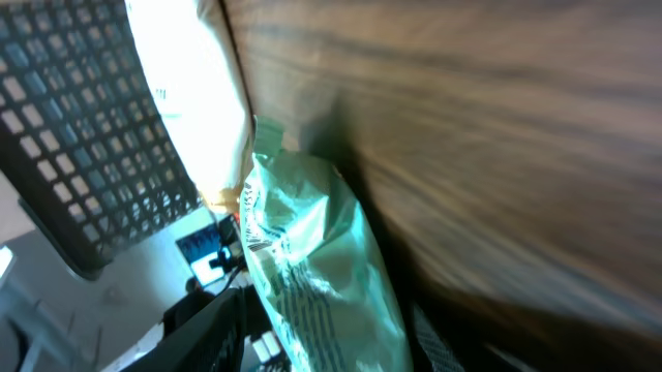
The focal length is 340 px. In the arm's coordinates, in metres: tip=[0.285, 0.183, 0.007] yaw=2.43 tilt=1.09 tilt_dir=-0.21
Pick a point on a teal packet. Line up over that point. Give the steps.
Teal packet: at (311, 249)
Spot straight below the gripper: (389, 270)
Offset right in the picture ≈ -0.008 m
Offset up in the picture ≈ 0.021 m
Picture right, in the arm's axes = (cos(yaw), sin(yaw)) = (cos(2.43), sin(2.43)) = (-0.757, 0.653)
Picture up, in the arm's axes = (-sin(yaw), cos(yaw)) = (-0.653, -0.757)
Move = offset right × picture right + offset up × picture up = -0.008 × (-0.757, 0.653) + 0.021 × (-0.653, -0.757) = (-0.008, -0.021) m
Target = tip + move = (0.285, 0.183) + (-0.008, -0.021) = (0.277, 0.162) m
Distance to move = √((-0.008)² + (-0.021)²) = 0.022 m
Lined up to begin with (within 0.02 m)? 0.022 ≥ 0.02, so no
